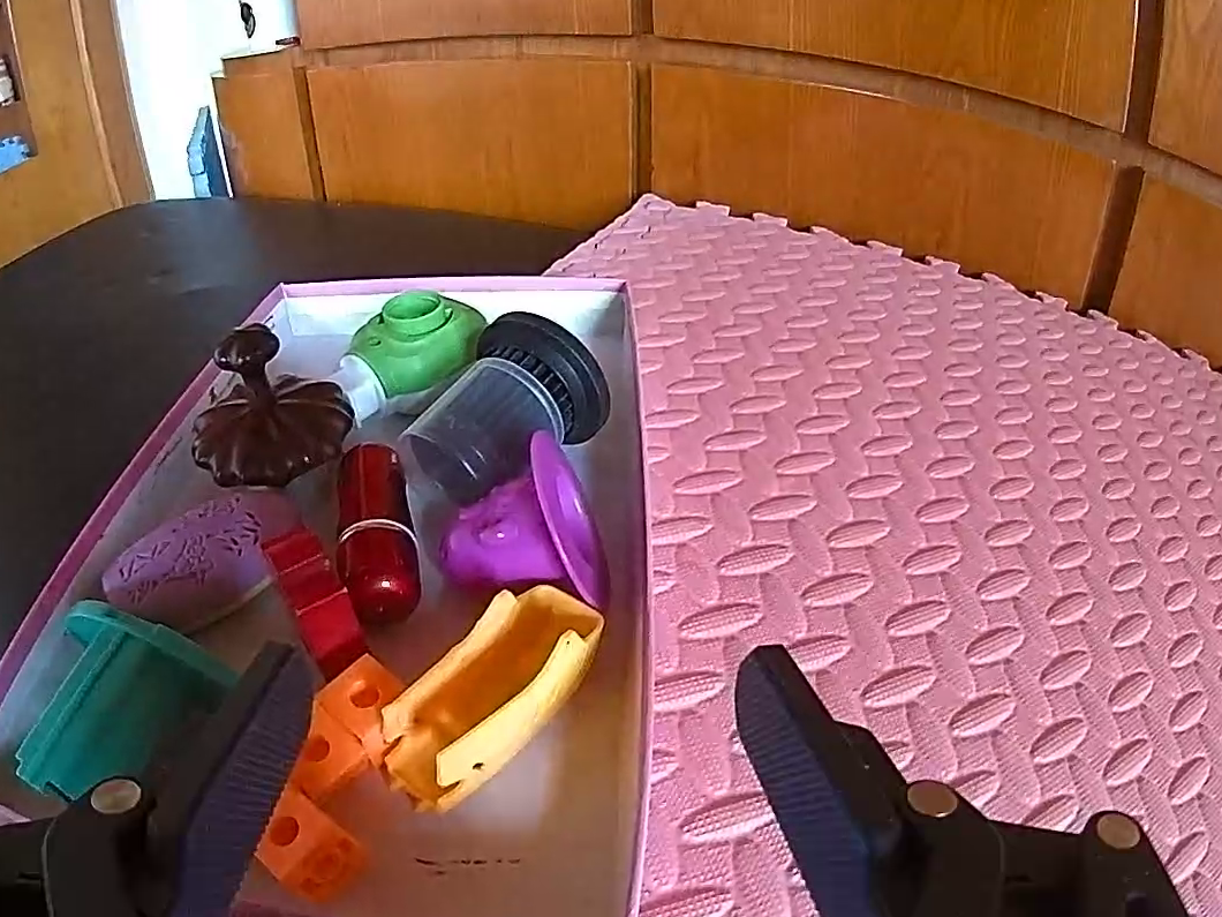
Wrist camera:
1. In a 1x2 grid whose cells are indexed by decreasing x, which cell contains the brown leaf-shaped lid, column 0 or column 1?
Column 1.
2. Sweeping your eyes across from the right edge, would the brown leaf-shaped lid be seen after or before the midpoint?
After.
